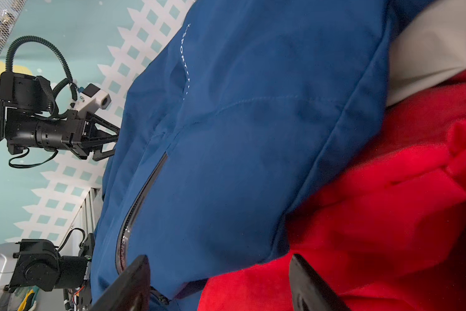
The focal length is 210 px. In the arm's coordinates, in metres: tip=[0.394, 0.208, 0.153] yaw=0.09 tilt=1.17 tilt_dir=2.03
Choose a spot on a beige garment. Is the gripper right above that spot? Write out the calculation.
Beige garment: pixel (443, 35)
Where the gripper would land: (267, 277)
Offset right in the image ≈ 0.117 m
Offset up in the image ≈ 0.096 m
Image right, in the arm's axes = (cos(yaw), sin(yaw)) = (cos(0.09), sin(0.09)) = (0.996, 0.090)
Image up, in the arm's axes = (-sin(yaw), cos(yaw)) = (-0.090, 0.996)
Move = offset right × image right + offset up × image up = 0.117 × (0.996, 0.090) + 0.096 × (-0.090, 0.996) = (0.108, 0.106) m
Goal = tip + move = (0.394, 0.208) + (0.108, 0.106) = (0.502, 0.314) m
Length of the move = √(0.108² + 0.106²) = 0.151 m
Lined up (within 0.02 m)? 0.151 ≥ 0.02, so no
